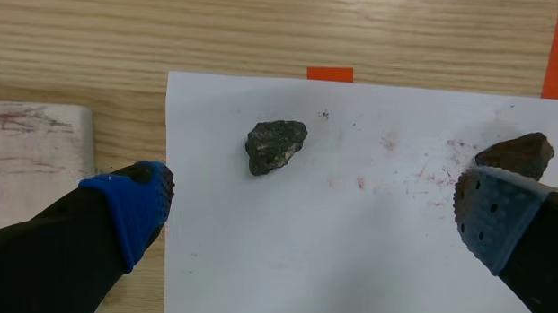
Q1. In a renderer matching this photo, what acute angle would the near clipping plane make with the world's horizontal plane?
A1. 8°

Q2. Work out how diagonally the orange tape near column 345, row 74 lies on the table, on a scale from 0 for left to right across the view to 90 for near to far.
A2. 3°

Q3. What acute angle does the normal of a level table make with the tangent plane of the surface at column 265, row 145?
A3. 83°

